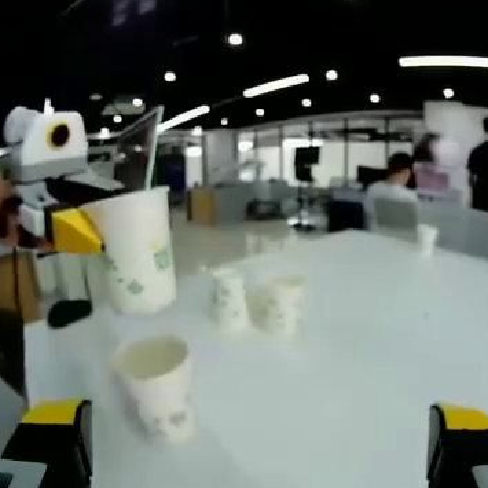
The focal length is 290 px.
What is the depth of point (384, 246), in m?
0.943
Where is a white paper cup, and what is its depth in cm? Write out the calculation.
Pixel: (281, 300)
Opposite edges: (261, 306), (301, 306)
Apparent size = 301 - 261 = 40 px
Physical size ≈ 5.9 cm
Depth = focal length · physical size / apparent size = 290 · 5.9 / 40 = 42.8 cm
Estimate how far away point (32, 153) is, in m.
0.180
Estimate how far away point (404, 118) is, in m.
4.342
